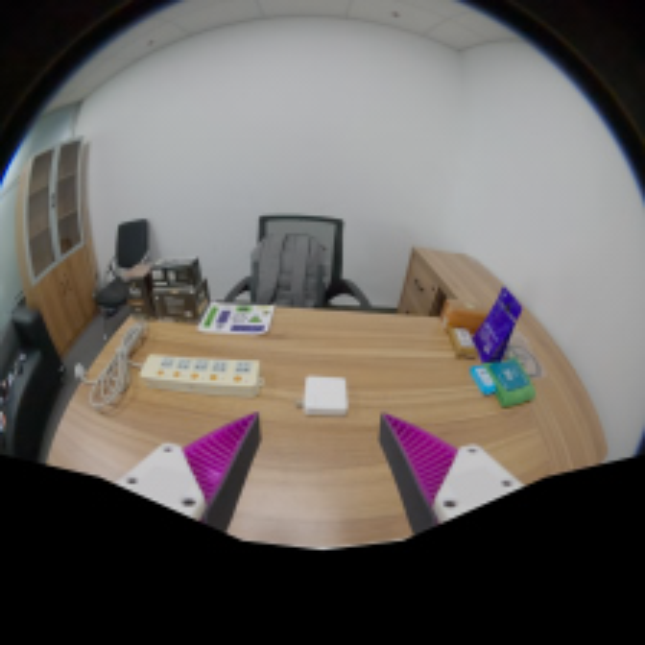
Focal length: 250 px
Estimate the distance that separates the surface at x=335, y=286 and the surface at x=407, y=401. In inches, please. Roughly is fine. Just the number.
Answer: 33
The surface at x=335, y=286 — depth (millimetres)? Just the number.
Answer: 1223
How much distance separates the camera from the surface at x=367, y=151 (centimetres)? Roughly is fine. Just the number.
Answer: 134
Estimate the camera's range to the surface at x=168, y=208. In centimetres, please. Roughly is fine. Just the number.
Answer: 145
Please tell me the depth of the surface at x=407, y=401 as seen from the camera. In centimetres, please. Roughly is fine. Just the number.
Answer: 47
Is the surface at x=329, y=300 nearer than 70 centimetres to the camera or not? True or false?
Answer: False.
